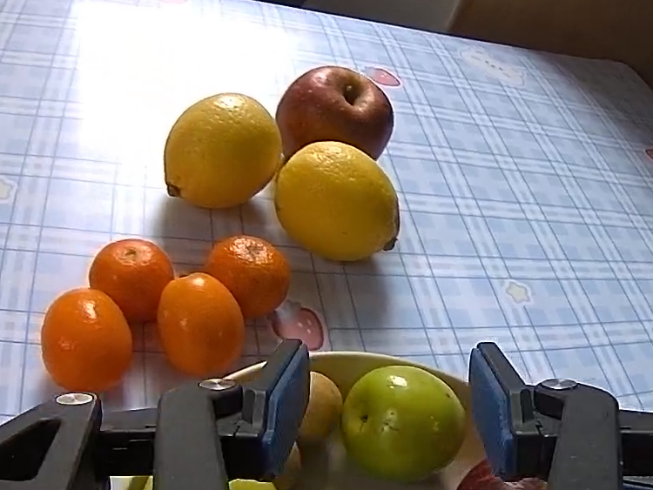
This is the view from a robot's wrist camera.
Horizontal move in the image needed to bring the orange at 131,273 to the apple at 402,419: right.
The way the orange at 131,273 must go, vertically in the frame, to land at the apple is down.
